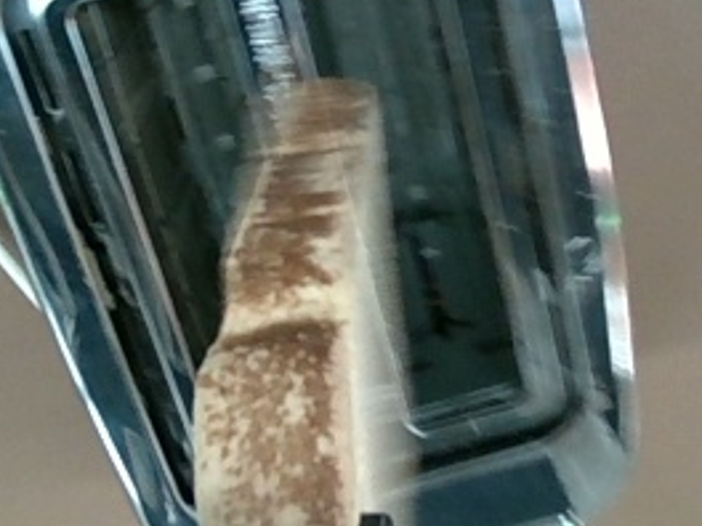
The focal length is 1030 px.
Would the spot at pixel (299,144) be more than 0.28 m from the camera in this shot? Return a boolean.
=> False
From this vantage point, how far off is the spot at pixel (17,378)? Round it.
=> Its depth is about 0.48 m.
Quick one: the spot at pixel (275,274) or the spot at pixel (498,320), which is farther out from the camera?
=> The spot at pixel (498,320), I'd say.
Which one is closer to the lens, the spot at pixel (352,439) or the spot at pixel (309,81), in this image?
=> The spot at pixel (352,439) is closest.
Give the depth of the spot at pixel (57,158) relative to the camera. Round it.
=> It's roughly 0.25 m from the lens.
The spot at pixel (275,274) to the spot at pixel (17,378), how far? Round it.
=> Looks like 0.36 m.
